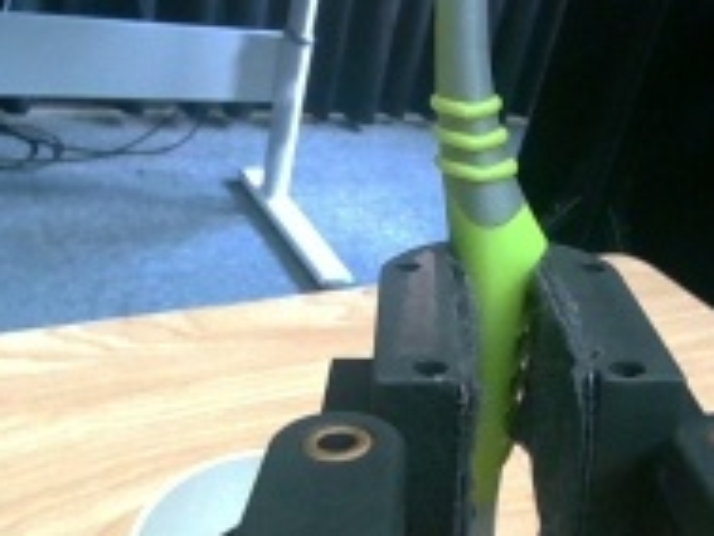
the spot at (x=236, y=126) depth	219 centimeters.
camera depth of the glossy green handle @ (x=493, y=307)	10 centimeters.
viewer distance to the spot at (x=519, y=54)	246 centimeters.
